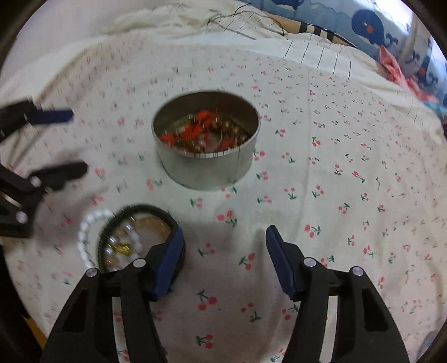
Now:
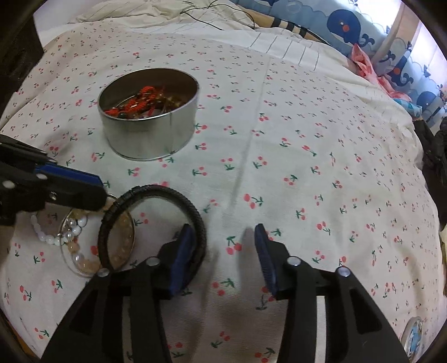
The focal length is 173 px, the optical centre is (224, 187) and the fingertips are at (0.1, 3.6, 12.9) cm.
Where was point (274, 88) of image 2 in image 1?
[319, 105]
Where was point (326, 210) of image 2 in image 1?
[371, 235]
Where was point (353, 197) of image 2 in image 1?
[394, 220]
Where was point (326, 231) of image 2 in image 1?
[370, 255]
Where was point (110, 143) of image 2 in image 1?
[166, 170]
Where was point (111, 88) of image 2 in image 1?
[163, 111]
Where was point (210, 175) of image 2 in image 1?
[275, 207]
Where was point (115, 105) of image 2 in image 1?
[167, 128]
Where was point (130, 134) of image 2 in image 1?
[191, 164]
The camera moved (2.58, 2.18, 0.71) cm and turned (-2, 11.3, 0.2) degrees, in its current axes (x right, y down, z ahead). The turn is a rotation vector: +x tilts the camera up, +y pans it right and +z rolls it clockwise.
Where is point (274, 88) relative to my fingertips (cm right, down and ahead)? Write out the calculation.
Same point in image 1: (319, 105)
Lens distortion: too large to triangulate
Depth ≈ 24.9 cm
Right of the camera ≈ 8.5 cm
Down from the camera ≈ -16.8 cm
From the fingertips = (right, down, depth) - fingertips = (8.5, -16.8, 24.9) - (0.1, 3.6, 12.9) = (8.4, -20.4, 12.0) cm
Between the fingers? no
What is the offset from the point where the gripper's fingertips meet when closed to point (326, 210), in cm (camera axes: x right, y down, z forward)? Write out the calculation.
Same point in image 1: (371, 235)
Lens distortion: too large to triangulate
Depth ≈ 14.8 cm
Right of the camera ≈ 10.1 cm
Down from the camera ≈ 2.4 cm
From the fingertips = (right, down, depth) - fingertips = (10.1, 2.4, 14.8) - (0.1, 3.6, 12.9) = (10.0, -1.2, 1.9) cm
Between the fingers? no
